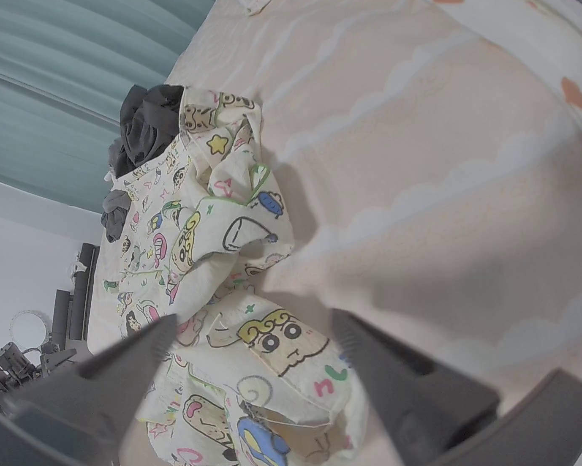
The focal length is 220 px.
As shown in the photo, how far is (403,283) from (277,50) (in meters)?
0.261

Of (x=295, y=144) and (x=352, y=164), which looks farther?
(x=295, y=144)

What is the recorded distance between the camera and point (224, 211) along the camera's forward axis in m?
0.131

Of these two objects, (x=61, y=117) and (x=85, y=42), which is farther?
(x=61, y=117)

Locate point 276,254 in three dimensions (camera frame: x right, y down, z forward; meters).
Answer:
(-0.010, 0.015, 0.149)

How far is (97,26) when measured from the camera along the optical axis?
1.989 ft

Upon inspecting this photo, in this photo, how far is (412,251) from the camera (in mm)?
105

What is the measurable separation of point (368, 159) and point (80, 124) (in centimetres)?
215.1

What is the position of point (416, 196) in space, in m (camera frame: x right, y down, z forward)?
(0.066, -0.017, 0.108)

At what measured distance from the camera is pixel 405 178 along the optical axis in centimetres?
11.2

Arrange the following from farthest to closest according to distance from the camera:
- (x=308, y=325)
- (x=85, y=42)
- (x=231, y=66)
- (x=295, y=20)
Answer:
1. (x=85, y=42)
2. (x=231, y=66)
3. (x=295, y=20)
4. (x=308, y=325)

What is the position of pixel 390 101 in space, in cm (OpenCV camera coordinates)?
(6.6, -7.9, 11.9)

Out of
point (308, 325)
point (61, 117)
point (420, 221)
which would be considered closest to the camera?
point (420, 221)

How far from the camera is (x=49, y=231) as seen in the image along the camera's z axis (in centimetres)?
158.7

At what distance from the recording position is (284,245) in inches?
5.48

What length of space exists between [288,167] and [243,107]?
0.100 metres

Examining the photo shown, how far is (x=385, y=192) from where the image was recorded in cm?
11.9

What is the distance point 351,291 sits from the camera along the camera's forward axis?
0.400ft

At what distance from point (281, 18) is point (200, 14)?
1.261 meters

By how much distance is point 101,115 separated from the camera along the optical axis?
3.740 ft

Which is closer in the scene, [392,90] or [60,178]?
[392,90]

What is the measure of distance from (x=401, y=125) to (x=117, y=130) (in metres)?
2.036

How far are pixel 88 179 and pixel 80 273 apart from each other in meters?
1.140
